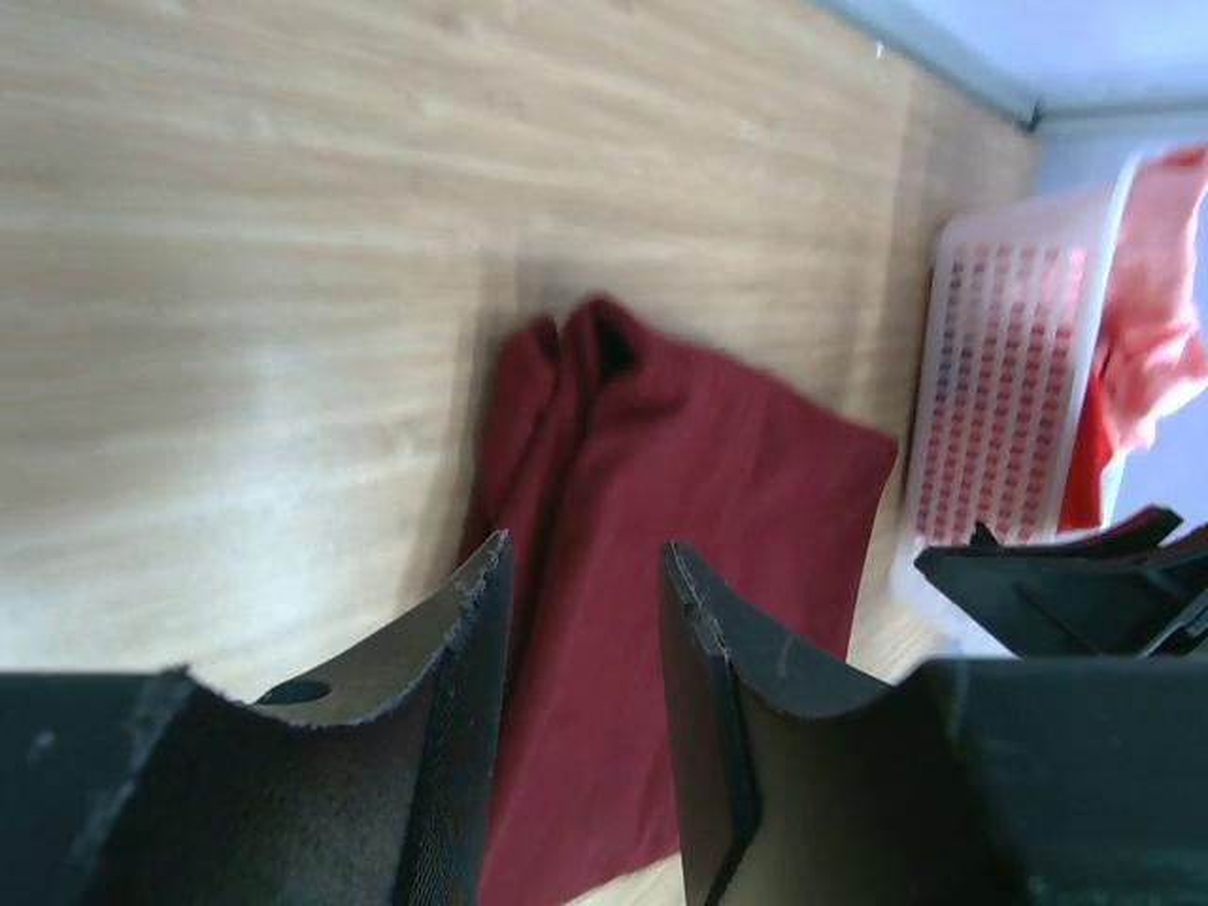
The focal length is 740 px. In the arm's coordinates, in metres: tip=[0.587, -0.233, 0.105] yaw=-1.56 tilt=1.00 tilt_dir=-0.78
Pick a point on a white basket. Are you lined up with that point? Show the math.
White basket: pixel (999, 376)
Spot straight below the gripper: (361, 474)
Offset right in the picture ≈ 0.392 m
Offset up in the picture ≈ -0.005 m (measured in the arm's xy plane; from this camera angle, the point appears above the landing spot)
Picture right, in the arm's axes = (cos(yaw), sin(yaw)) = (cos(-1.56), sin(-1.56)) = (0.011, -1.000)
Picture up, in the arm's axes = (-sin(yaw), cos(yaw)) = (1.000, 0.011)
Move = offset right × picture right + offset up × picture up = 0.392 × (0.011, -1.000) + (-0.005) × (1.000, 0.011) = (-0.001, -0.392) m
Target = tip + move = (0.587, -0.233) + (-0.001, -0.392) = (0.586, -0.625) m
Distance to move = √((-0.001)² + (-0.392)²) = 0.392 m
Lined up (within 0.02 m)? 0.392 ≥ 0.02, so no
